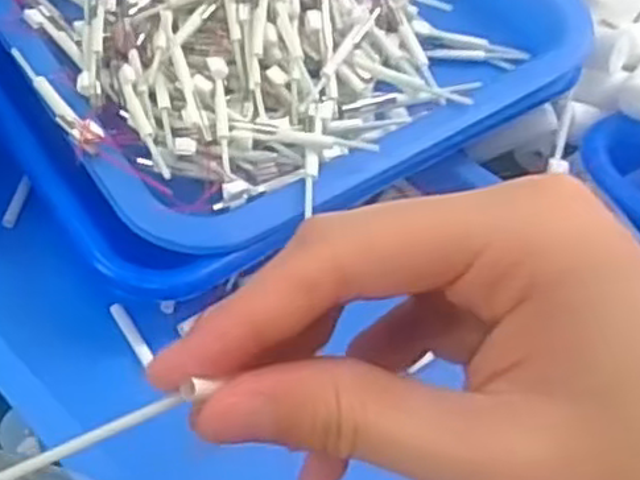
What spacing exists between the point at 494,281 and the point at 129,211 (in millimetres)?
168

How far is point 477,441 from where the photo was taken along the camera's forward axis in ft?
0.54

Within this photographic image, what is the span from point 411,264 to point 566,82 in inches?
9.15

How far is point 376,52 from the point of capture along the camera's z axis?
364 mm

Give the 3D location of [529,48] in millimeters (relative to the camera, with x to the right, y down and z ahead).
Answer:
(88, -83, 379)

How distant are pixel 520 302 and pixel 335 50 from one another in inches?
8.22

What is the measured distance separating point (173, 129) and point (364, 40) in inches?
3.80

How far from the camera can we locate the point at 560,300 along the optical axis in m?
0.16

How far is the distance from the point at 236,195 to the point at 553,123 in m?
0.17

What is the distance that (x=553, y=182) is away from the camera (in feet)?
0.56

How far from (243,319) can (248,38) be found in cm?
19.8

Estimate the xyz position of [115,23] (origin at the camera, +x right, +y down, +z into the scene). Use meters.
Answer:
(-0.085, -0.090, 0.337)

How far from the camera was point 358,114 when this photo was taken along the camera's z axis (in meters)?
0.34

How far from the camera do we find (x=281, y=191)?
12.54 inches

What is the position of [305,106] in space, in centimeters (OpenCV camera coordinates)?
(-0.7, -5.3, 33.0)

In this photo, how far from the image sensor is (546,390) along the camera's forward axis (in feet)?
0.53

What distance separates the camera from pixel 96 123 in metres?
0.31

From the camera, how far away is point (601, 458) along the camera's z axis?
159 millimetres
